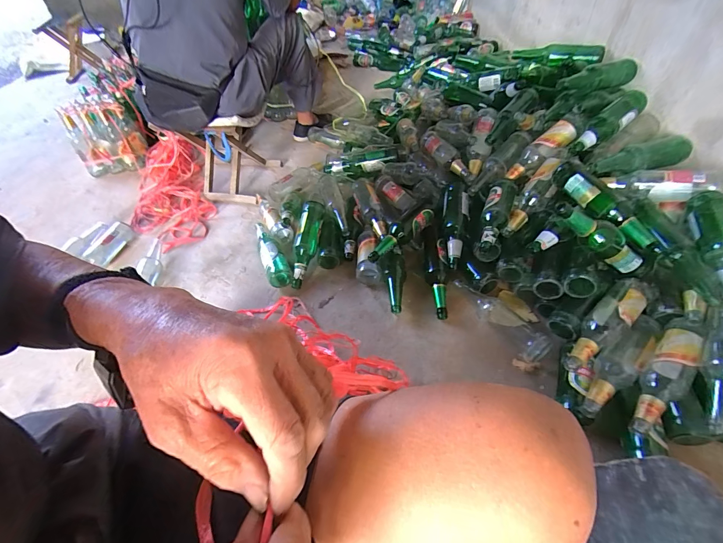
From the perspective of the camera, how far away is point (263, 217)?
1.15 m

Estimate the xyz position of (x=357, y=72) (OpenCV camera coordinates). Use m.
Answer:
(-0.025, -1.211, 2.095)

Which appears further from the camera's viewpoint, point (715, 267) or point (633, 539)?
point (715, 267)

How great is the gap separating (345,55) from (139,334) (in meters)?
2.37

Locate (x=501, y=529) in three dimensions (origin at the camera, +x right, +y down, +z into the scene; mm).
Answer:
(79, 145, 194)

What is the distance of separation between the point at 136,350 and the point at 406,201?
98.8 cm

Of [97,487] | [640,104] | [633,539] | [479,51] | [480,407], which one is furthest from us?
[479,51]

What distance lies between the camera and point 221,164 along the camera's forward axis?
141.0cm

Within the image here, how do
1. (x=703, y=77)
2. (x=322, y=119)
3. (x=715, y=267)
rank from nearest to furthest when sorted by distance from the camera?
(x=715, y=267), (x=703, y=77), (x=322, y=119)

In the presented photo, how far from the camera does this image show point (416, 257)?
1.01 meters

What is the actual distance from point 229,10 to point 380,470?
3.743 ft

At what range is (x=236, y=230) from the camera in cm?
119.8

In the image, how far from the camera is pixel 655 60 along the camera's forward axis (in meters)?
0.95

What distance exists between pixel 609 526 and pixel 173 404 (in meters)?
0.53

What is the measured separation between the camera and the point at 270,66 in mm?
1111

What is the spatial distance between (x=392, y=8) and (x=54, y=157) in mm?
2227

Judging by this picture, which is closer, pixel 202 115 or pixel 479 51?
pixel 202 115

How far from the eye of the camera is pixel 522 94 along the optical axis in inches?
42.90

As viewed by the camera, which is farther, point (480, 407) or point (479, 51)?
point (479, 51)

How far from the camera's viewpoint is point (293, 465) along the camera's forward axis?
6.69 inches

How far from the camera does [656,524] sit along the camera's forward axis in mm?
423

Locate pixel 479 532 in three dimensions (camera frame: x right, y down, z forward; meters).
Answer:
(0.068, 0.150, 0.197)

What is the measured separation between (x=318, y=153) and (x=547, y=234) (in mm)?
1041
